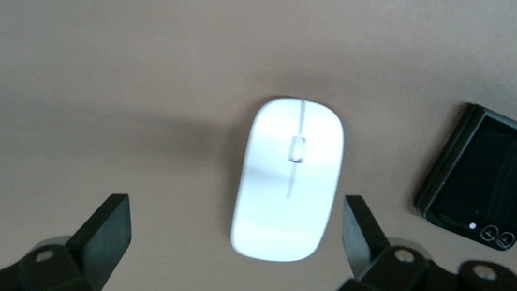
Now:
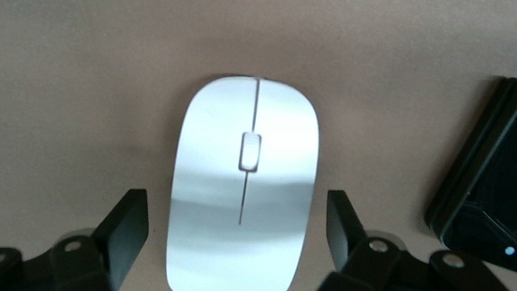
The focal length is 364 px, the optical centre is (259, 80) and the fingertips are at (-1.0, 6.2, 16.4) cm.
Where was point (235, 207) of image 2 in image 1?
[285, 185]
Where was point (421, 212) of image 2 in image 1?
[411, 198]
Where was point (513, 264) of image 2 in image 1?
[475, 235]
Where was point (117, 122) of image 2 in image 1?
[202, 125]
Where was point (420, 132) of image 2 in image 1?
[411, 140]
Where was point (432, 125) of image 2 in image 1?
[419, 135]
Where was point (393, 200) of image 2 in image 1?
[391, 188]
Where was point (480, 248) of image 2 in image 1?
[451, 223]
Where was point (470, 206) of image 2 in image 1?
[445, 193]
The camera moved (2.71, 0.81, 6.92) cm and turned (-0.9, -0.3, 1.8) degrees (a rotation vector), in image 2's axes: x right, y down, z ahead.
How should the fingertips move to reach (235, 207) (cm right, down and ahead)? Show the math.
Match in image 1: (285, 185)
Lens distortion: small
Without the rotation = (285, 185) rotated by (0.9, 0.3, -1.8) degrees = (290, 178)
Disparity in x = 290 − 235 = 55 px
Pixels from centre = 290 − 259 = 31 px
Depth = (focal length × move right − pixels from centre × move ahead) ÷ disparity = (364 × 2.71 − 31 × 6.92) ÷ 55 = (986.44 − 214.52) ÷ 55 = 771.92 ÷ 55 = 14.0 cm
Right of the camera = (x − centre x) × depth ÷ focal length = (235 − 259) × 14.0 ÷ 364 = -0.9 cm
Down from the camera = (y − centre y) × depth ÷ focal length = (207 − 80) × 14.0 ÷ 364 = 4.9 cm
From the fingertips = (right, down, depth) − fingertips = (-0.9, 4.9, 14.0) − (-1.0, 6.2, 16.4) = (0.1, -1.3, -2.4) cm
Is that point where the fingertips would close? maybe
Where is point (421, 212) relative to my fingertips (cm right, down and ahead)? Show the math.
Match in image 1: (411, 198)
Lens distortion: small
Without the rotation = (411, 198) rotated by (0.9, 0.3, -1.8) degrees = (416, 187)
Disparity in y = 187 − 212 = -25 px
Pixels from centre = 187 − 80 = 107 px
Depth = (focal length × move down − pixels from centre × move ahead) ÷ disparity = (364 × 0.81 − 107 × 6.92) ÷ (-25) = (294.84 − 740.44) ÷ (-25) = -445.6 ÷ (-25) = 17.8 cm
Right of the camera = (x − centre x) × depth ÷ focal length = (421 − 259) × 17.8 ÷ 364 = 7.9 cm
Down from the camera = (y − centre y) × depth ÷ focal length = (212 − 80) × 17.8 ÷ 364 = 6.5 cm
From the fingertips = (right, down, depth) − fingertips = (7.9, 6.5, 17.8) − (-1.0, 6.2, 16.4) = (8.9, 0.3, 1.4) cm
Is that point where the fingertips would close? no
